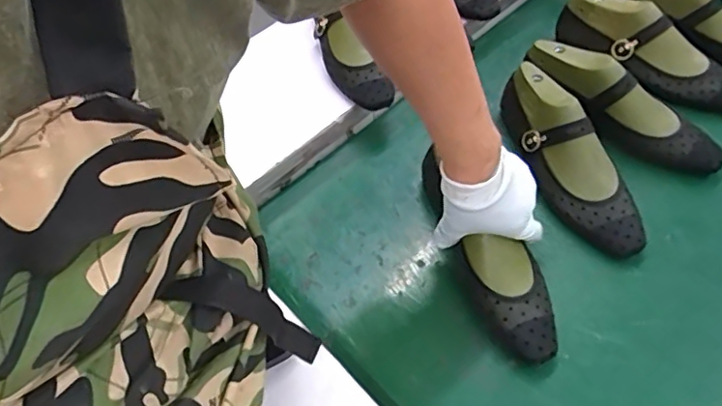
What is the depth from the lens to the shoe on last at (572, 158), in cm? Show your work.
Edges: (519, 65), (625, 258)
True size across the view: about 28.7 cm
Apparent size = sqrt((625 - 519)^2 + (258 - 65)^2) = 220 px
Focal length: about 550 px
Depth = focal length * true size / apparent size = 550 * 28.7 / 220 = 71.8 cm
